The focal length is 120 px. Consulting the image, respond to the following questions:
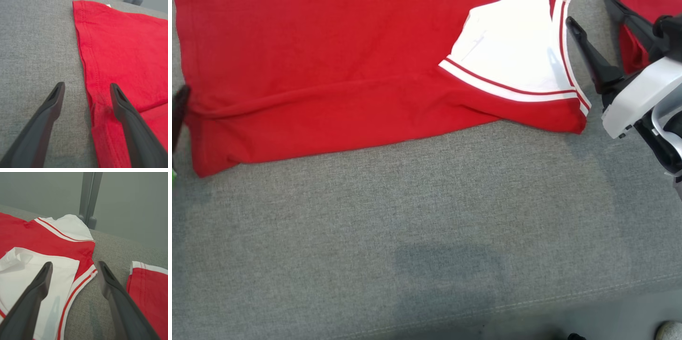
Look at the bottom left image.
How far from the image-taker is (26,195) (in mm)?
515

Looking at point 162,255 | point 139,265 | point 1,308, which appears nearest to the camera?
point 1,308

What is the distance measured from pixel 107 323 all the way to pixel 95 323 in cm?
1.4

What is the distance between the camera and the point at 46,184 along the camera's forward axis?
1.542ft

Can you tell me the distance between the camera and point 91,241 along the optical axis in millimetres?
230

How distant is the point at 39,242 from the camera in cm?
21.1

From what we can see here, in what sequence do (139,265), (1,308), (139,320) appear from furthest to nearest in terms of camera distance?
(139,265) > (1,308) > (139,320)

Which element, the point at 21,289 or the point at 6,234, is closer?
the point at 21,289

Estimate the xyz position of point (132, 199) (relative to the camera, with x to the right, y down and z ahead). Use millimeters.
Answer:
(173, -204, 432)

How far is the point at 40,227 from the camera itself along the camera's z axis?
0.236 m

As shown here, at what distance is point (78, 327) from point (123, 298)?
3.88 inches

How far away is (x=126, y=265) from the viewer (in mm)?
226

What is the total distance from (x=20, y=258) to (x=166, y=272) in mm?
216

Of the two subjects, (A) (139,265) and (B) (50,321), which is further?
(A) (139,265)

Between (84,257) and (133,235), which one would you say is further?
(133,235)

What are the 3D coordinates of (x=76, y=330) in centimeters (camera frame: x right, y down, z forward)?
(-0.9, 9.0, 13.9)

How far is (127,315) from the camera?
64mm

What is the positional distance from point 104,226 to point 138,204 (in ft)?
0.520

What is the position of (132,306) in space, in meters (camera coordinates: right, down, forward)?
(0.027, 0.028, 0.067)

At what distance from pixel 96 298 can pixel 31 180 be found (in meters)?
0.548

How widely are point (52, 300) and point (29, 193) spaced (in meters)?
0.544

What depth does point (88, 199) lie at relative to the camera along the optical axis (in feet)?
1.580

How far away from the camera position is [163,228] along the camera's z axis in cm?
46.6
